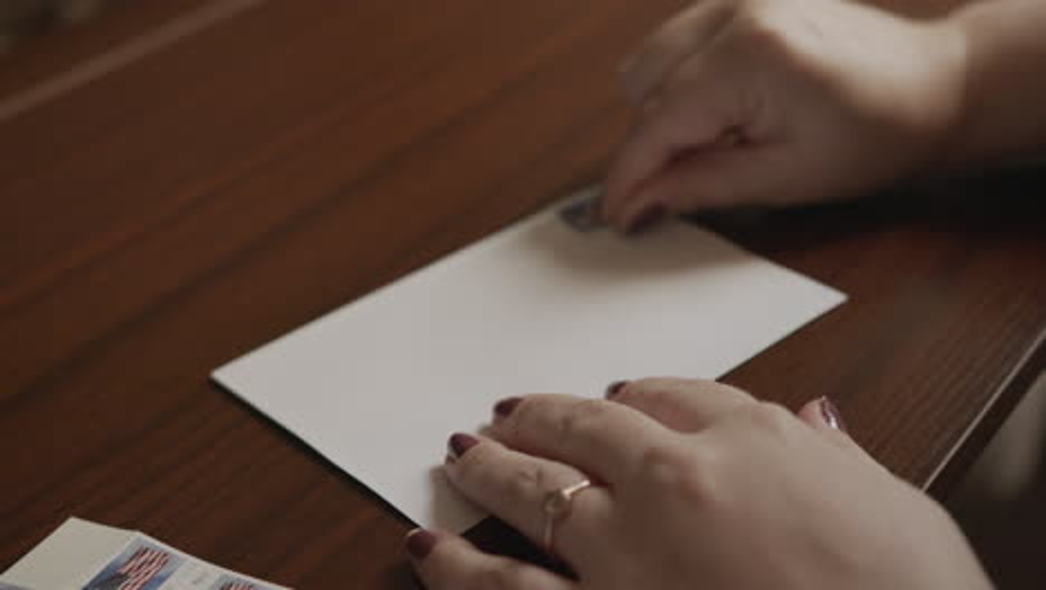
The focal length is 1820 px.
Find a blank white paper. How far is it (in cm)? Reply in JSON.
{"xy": [515, 345], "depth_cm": 62.1}
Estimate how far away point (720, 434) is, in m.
0.529
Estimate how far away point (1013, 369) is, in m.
0.587
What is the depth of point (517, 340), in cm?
62.3
